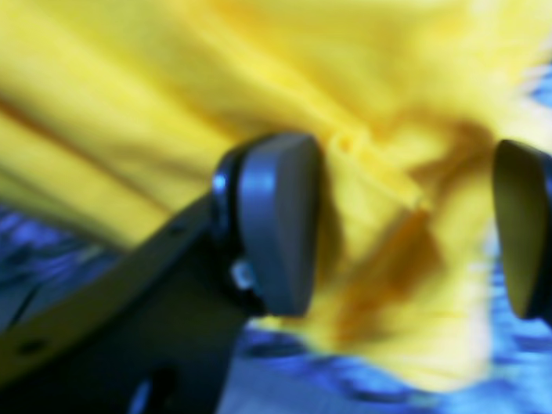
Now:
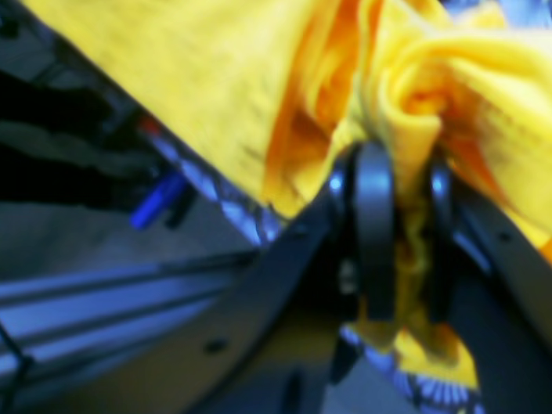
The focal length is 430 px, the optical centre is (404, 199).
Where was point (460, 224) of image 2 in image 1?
on the gripper
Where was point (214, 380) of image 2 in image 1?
on the gripper
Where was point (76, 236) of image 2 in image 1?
out of view
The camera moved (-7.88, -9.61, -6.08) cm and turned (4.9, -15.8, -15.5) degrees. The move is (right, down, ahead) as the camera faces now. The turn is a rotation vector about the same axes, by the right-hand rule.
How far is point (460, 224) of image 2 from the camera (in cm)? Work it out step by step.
Match in image 1: it moves with the camera, so can't triangulate
Estimated depth ~ 9.1 cm
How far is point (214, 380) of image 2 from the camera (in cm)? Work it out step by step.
Match in image 1: it moves with the camera, so can't triangulate
Estimated depth ~ 5.0 cm
